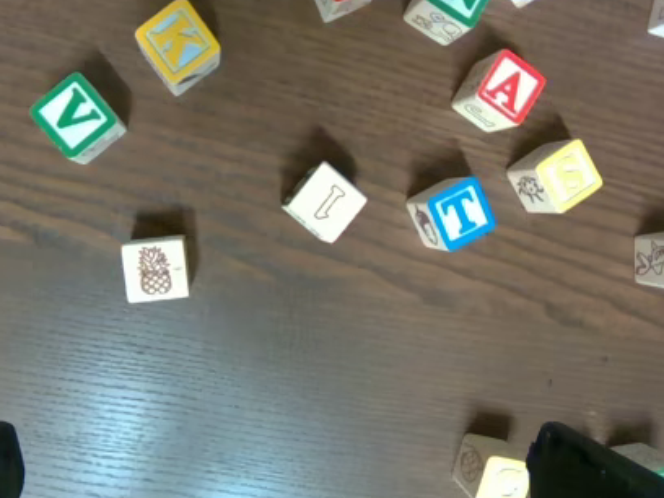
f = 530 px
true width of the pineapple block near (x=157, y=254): 3 cm
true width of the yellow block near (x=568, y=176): 3 cm
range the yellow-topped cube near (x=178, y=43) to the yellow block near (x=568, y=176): 21 cm
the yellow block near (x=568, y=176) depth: 28 cm
